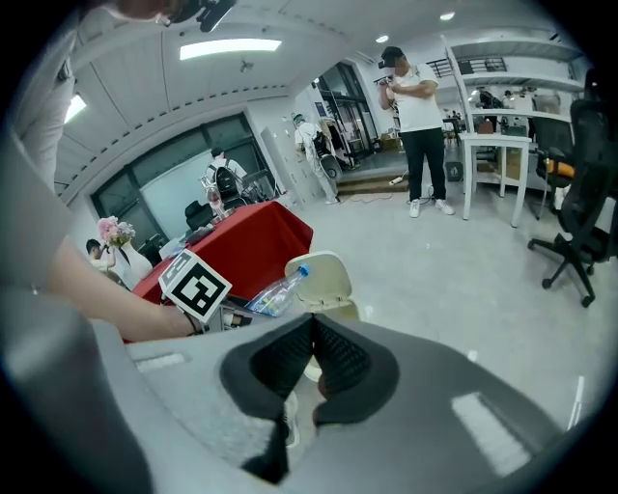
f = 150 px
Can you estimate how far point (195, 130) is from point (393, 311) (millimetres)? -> 4093 millimetres
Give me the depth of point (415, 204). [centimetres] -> 139.5 centimetres
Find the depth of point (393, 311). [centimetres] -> 75.7 centimetres
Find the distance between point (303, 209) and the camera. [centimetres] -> 300.6 centimetres
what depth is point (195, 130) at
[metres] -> 2.032 metres
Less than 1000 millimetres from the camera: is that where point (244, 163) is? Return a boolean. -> false
